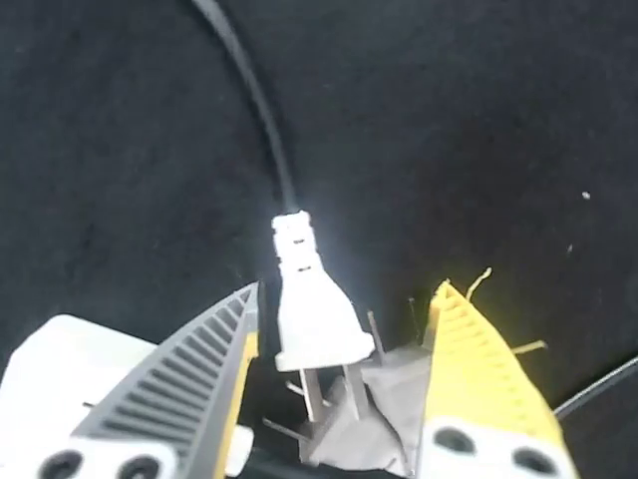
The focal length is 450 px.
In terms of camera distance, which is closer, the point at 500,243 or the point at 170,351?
the point at 170,351

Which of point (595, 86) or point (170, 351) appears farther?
point (595, 86)

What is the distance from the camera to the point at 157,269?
0.122 metres

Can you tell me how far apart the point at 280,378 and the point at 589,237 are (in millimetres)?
101

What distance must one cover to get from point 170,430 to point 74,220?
64 millimetres

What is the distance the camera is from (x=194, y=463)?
74mm

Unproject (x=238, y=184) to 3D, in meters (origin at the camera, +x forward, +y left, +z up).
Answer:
(0.120, 0.018, 0.013)

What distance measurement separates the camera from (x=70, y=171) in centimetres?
11.4

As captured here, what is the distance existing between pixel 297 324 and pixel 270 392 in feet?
0.109

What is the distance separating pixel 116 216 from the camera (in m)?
0.118

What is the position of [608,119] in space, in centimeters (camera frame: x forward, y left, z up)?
(12.8, -8.5, 3.2)

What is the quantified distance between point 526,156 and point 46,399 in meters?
0.145

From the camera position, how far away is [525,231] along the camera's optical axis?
132 mm

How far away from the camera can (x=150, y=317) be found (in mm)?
125

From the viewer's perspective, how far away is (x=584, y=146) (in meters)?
0.129

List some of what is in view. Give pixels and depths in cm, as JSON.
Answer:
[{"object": "white outlet block", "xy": [60, 363], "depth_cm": 11.9}, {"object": "white two-prong plug", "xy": [310, 310], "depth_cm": 11.9}]

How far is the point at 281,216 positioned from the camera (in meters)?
0.123

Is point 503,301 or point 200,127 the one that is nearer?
point 200,127
